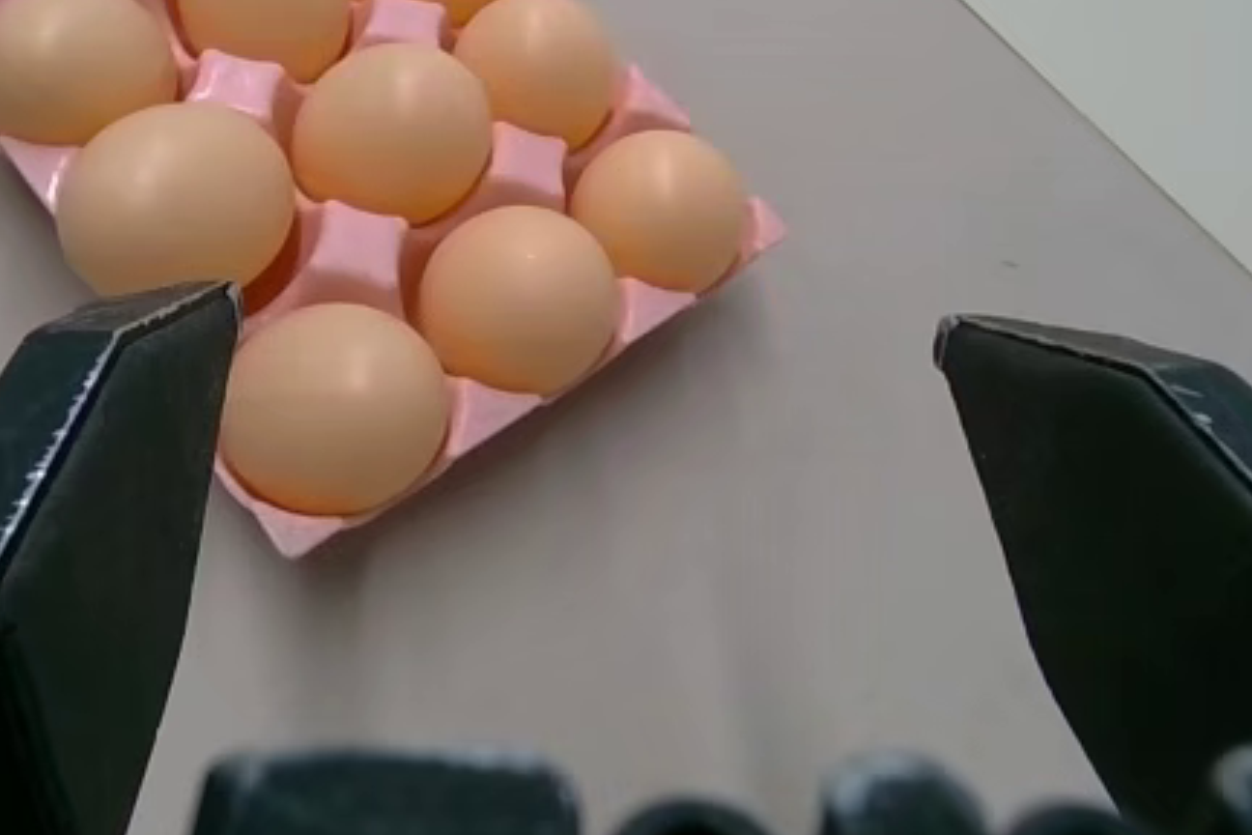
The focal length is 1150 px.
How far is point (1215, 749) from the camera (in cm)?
6.7
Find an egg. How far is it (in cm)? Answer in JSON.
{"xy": [337, 395], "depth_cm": 20.1}
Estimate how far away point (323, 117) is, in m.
0.241
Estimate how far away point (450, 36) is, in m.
0.279
